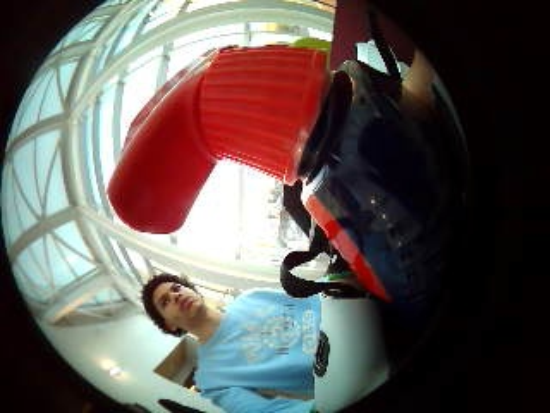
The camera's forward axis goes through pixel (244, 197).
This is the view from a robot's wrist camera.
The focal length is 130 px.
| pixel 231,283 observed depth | 1.290 m |
